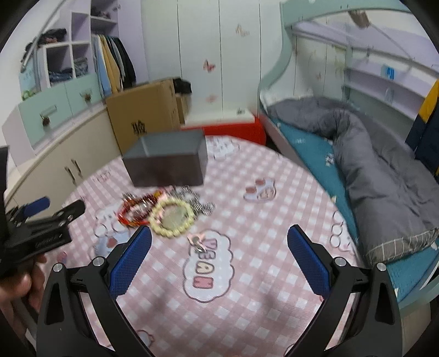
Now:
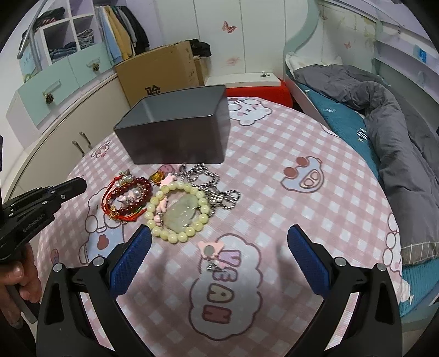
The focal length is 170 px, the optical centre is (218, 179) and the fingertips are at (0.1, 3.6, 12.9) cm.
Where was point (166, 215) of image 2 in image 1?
[163, 220]
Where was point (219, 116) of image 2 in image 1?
[200, 153]
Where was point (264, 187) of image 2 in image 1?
[232, 199]
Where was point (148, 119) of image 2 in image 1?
[144, 153]
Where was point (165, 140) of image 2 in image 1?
[160, 170]
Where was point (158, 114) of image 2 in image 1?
[152, 150]
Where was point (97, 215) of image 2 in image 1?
[105, 224]
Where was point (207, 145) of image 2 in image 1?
[191, 174]
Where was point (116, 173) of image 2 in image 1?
[119, 193]
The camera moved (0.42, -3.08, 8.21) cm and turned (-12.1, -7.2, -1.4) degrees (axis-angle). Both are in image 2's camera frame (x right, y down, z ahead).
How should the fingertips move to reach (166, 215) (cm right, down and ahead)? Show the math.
Same point in image 1: (163, 220)
Lens distortion: small
Corrected for the turn = (163, 220) rotated by (12.1, 7.2, 1.4) degrees = (186, 182)
Shift in y = 182 - 215 = -33 px
Pixels from centre = 182 - 179 = 3 px
Depth = (focal length * move down - pixels from centre * move ahead) / shift = (170 * (-3.08) - 3 * 8.21) / (-33) = (-523.6 - 24.63) / (-33) = -548.23 / (-33) = 16.6 cm
Right of the camera ≈ -5.4 cm
Down from the camera ≈ 3.7 cm
From the fingertips = (right, down, depth) - fingertips = (-5.4, 3.7, 16.6) - (0.1, 3.6, 12.9) = (-5.5, 0.1, 3.7) cm
Would closing now pinch that exact spot? no
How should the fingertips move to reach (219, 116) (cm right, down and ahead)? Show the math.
Same point in image 1: (200, 153)
Lens distortion: small
Corrected for the turn = (200, 153) rotated by (12.1, 7.2, 1.4) degrees = (222, 114)
Shift in x = 222 - 219 = 3 px, too small to triangulate
Estimated depth ≈ 17.8 cm
Right of the camera ≈ 0.1 cm
Down from the camera ≈ -6.9 cm
From the fingertips = (right, down, depth) - fingertips = (0.1, -6.9, 17.8) - (0.1, 3.6, 12.9) = (0.0, -10.5, 4.9) cm
Would closing now pinch that exact spot? no
